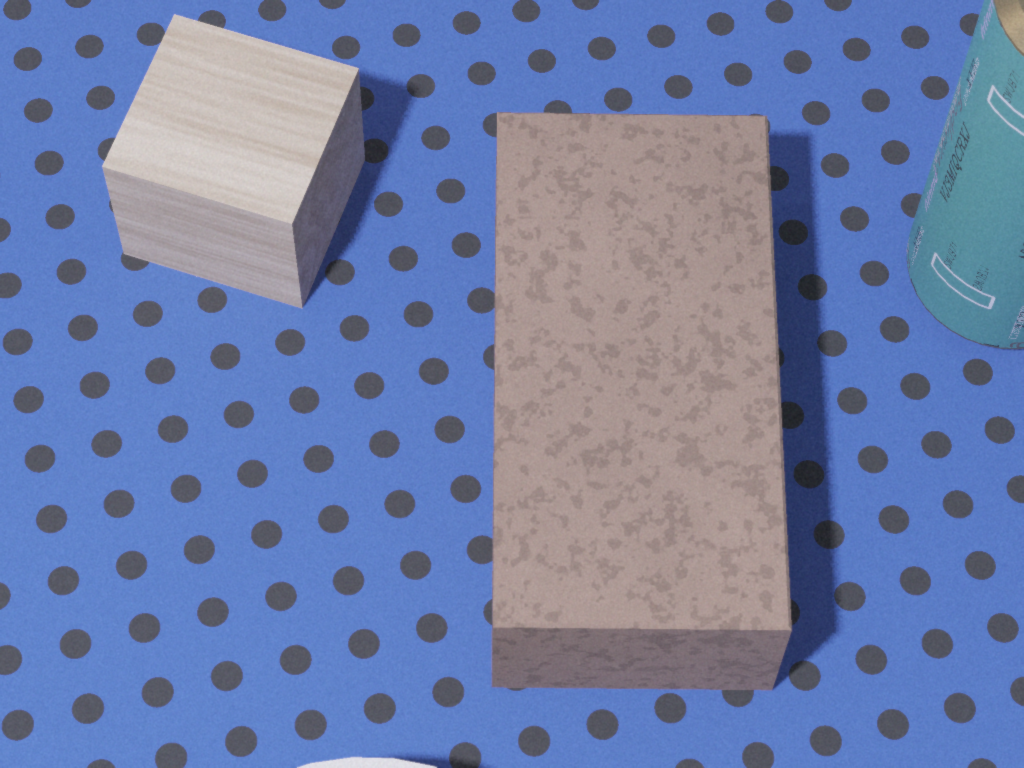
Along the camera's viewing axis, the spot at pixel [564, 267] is 25.1 inches out.
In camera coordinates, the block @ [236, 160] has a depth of 25.6 inches.
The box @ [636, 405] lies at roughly 24.5 inches from the camera.
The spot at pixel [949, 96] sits 28.2 inches from the camera.
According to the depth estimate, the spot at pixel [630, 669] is 24.5 inches from the camera.
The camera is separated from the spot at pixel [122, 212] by 26.3 inches.
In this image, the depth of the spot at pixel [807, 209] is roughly 27.5 inches.
